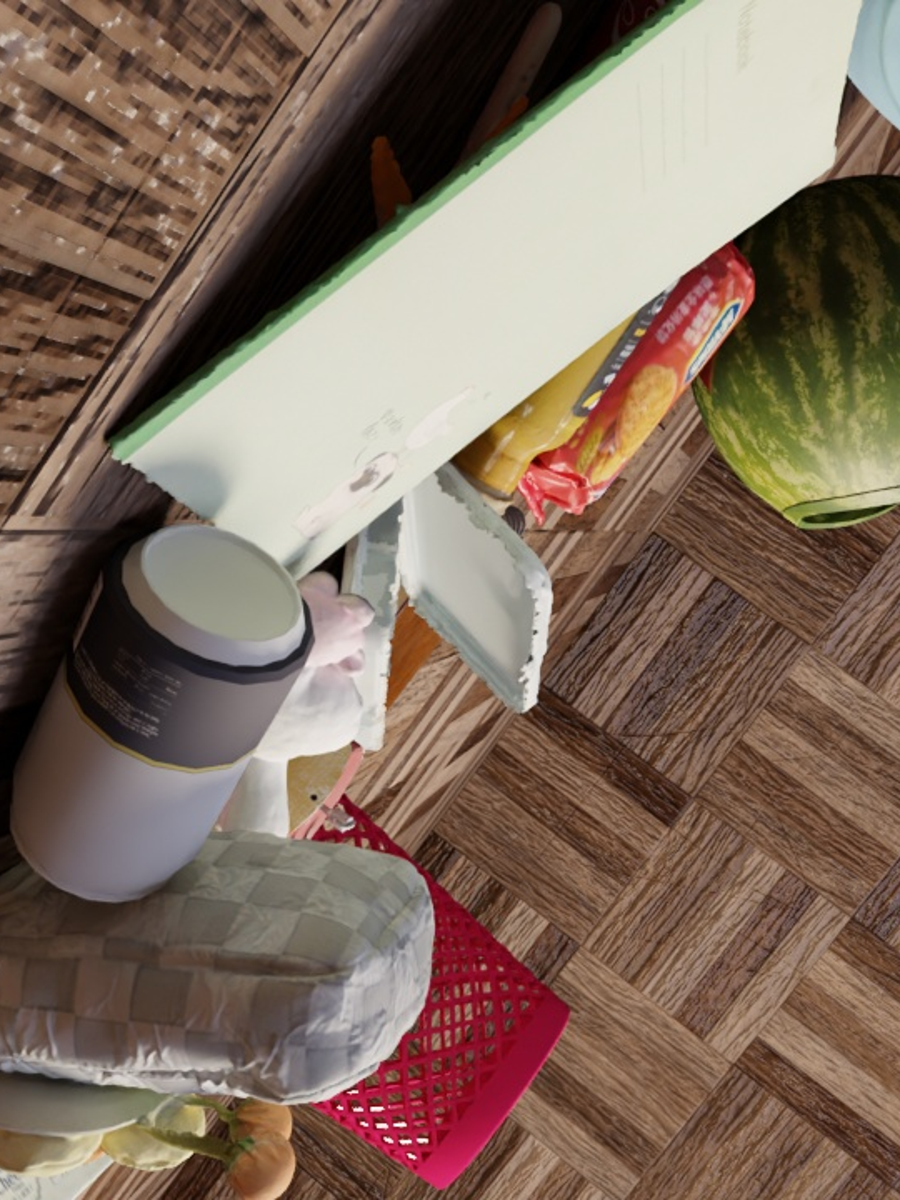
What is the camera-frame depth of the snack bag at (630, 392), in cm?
77.9
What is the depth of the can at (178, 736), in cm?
47.1
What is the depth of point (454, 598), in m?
0.622
